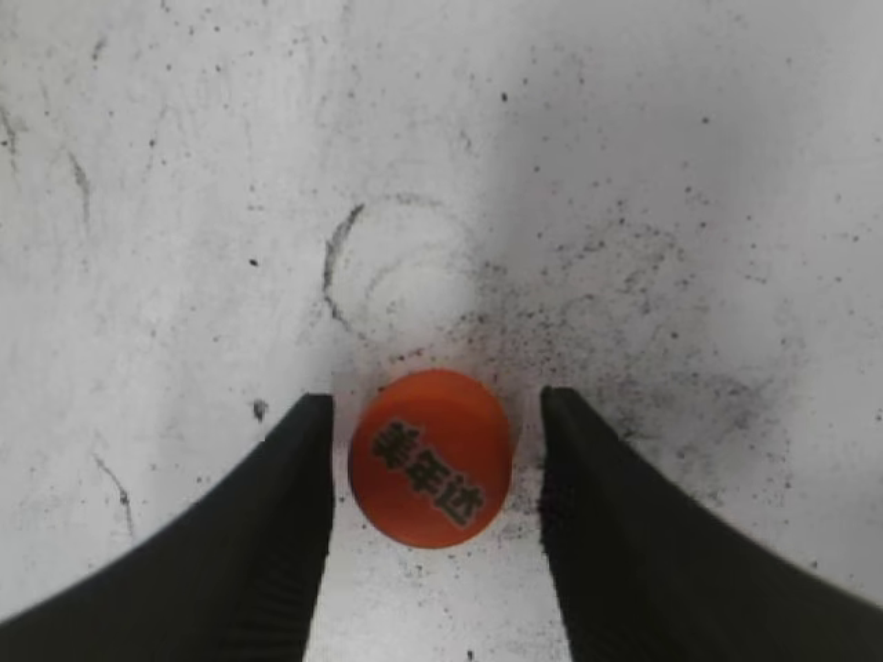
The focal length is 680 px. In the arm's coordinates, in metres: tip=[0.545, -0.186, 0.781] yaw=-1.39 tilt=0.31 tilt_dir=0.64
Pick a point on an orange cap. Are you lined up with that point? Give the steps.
Orange cap: pixel (429, 459)
Where the gripper would land: (438, 447)
Gap right in the picture ≈ -0.001 m
Gap up in the picture ≈ 0.000 m
Picture right, in the arm's axes = (cos(yaw), sin(yaw)) = (cos(-1.39), sin(-1.39)) = (0.180, -0.984)
Picture up, in the arm's axes = (-sin(yaw), cos(yaw)) = (0.984, 0.180)
Move = gap right * picture right + gap up * picture up = -0.001 * (0.180, -0.984) + 0.000 * (0.984, 0.180) = (0.000, 0.001) m
Target = tip + move = (0.545, -0.186) + (0.000, 0.001) = (0.545, -0.185) m
Distance to move = sqrt(0.000^2 + 0.001^2) = 0.001 m
Lined up (within 0.02 m)? 0.001 < 0.02, so yes
